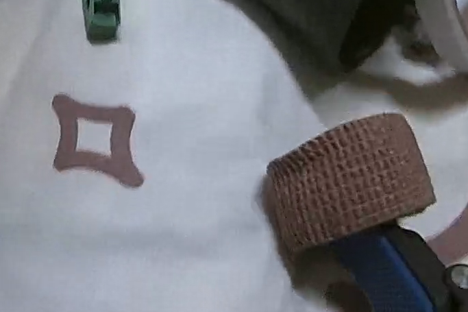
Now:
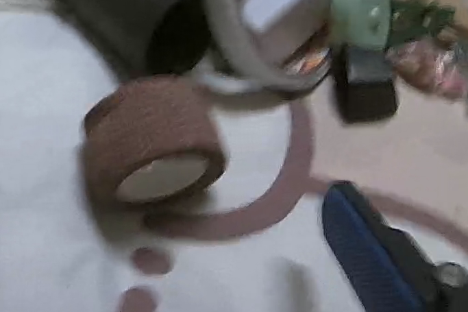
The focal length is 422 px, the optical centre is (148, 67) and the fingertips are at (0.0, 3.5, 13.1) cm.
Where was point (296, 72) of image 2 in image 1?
out of view
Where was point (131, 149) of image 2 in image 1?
[363, 208]
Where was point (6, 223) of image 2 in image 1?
[183, 277]
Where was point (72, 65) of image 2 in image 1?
[245, 54]
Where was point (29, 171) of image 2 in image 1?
[208, 204]
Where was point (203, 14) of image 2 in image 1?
out of view
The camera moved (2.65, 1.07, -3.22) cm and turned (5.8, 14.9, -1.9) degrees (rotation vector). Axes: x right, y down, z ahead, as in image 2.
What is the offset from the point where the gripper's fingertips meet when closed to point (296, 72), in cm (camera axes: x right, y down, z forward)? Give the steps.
Same point in image 1: out of view, so can't triangulate
Depth ≈ 17.7 cm
Right of the camera ≈ 6.5 cm
Down from the camera ≈ 0.2 cm
Offset = (right, down, depth) − fingertips = (6.5, 0.2, 17.7) − (0.0, 3.5, 13.1) = (6.5, -3.3, 4.6) cm
If I closed now, would that point be between the fingertips? no
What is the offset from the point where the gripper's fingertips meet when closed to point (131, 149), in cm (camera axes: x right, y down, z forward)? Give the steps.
Same point in image 1: (363, 208)
Lens distortion: too large to triangulate
Depth ≈ 11.4 cm
Right of the camera = (x − centre x) × depth / focal length = (131 − 148) × 11.4 / 422 = -0.5 cm
Down from the camera = (y − centre y) × depth / focal length = (149 − 67) × 11.4 / 422 = 2.2 cm
Offset = (right, down, depth) − fingertips = (-0.5, 2.2, 11.4) − (0.0, 3.5, 13.1) = (-0.5, -1.3, -1.7) cm
If I closed now, would that point be between the fingertips? maybe
